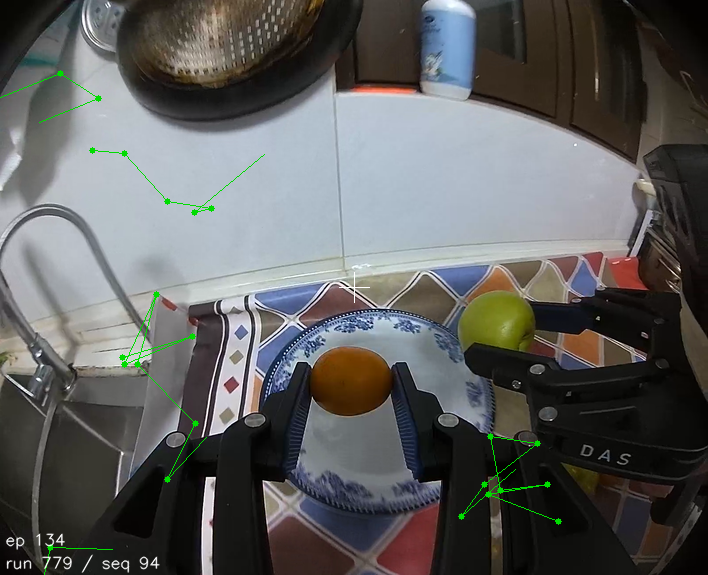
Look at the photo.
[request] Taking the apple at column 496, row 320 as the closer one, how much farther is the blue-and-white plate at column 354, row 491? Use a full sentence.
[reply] The blue-and-white plate at column 354, row 491 is farther from the camera than the apple at column 496, row 320 by 38 mm.
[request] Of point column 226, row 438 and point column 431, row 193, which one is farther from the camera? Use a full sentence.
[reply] In this photo, of point column 431, row 193 and point column 226, row 438, the more distant one is point column 431, row 193.
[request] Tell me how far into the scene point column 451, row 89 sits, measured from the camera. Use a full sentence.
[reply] Point column 451, row 89 has a depth from the camera of 211 mm.
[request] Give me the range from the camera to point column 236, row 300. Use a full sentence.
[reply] Measured from the camera, point column 236, row 300 is 295 mm away.
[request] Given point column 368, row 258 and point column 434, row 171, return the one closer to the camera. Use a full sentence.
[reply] Between point column 368, row 258 and point column 434, row 171, the one more in the foreground is point column 434, row 171.
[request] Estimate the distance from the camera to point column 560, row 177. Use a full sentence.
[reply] Point column 560, row 177 sits 281 mm from the camera.
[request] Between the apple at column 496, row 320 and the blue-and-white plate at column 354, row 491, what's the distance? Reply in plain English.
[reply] Straight-line distance, the apple at column 496, row 320 to the blue-and-white plate at column 354, row 491: 161 mm.
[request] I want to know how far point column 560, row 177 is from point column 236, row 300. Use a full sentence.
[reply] Measured in 3D, the distance from point column 560, row 177 to point column 236, row 300 is 477 mm.
